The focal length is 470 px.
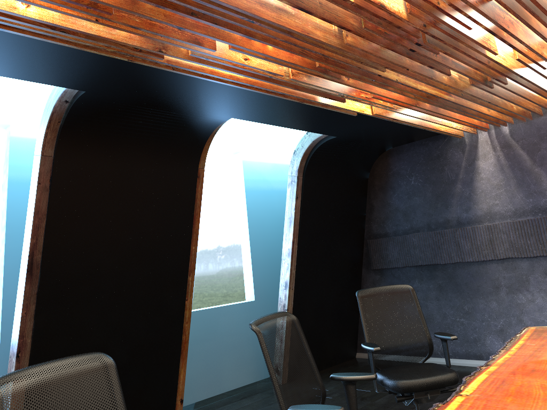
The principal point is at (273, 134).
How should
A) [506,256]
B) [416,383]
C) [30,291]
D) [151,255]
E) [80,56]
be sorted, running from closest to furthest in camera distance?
[80,56], [416,383], [30,291], [151,255], [506,256]

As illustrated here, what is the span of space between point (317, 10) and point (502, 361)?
7.82 feet

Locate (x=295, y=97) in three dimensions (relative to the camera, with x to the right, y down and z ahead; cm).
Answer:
(19, -33, 420)

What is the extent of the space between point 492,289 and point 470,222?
863 mm

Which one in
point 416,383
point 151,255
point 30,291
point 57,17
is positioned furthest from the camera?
point 151,255

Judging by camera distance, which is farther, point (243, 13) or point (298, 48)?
point (298, 48)

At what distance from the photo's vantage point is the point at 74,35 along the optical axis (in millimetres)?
2701

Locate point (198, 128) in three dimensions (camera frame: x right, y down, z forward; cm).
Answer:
(-79, -6, 494)

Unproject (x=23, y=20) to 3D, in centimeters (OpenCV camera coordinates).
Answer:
(-134, -61, 251)

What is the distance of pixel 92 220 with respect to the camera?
4374 millimetres

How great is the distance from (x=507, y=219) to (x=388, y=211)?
173 cm

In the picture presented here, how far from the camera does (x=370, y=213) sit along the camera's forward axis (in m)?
7.40

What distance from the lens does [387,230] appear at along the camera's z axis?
7.15 m

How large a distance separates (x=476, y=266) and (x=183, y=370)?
3.89m

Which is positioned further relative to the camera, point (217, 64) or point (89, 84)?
point (89, 84)

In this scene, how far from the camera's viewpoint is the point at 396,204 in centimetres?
709

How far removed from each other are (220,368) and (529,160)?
4.75 meters

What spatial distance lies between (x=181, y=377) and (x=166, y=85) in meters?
3.28

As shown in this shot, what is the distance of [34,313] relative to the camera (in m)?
4.05

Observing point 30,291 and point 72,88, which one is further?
point 30,291

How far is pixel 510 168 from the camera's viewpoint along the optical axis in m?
5.99

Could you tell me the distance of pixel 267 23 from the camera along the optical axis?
2855 mm

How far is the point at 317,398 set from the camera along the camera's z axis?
288cm
